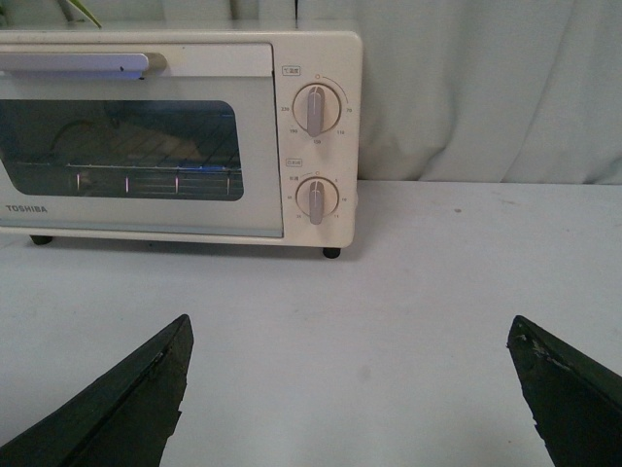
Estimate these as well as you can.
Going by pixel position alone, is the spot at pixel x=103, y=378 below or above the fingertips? Below.
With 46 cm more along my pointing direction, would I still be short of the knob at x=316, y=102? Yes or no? No.
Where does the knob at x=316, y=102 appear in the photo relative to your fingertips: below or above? Above.
